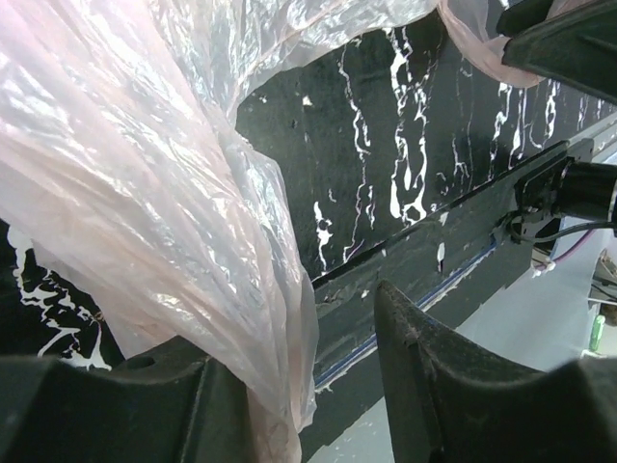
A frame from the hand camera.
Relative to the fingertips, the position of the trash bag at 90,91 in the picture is higher.
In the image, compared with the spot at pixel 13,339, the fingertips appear higher.
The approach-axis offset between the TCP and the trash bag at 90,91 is 2.5 centimeters.
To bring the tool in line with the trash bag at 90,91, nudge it left.
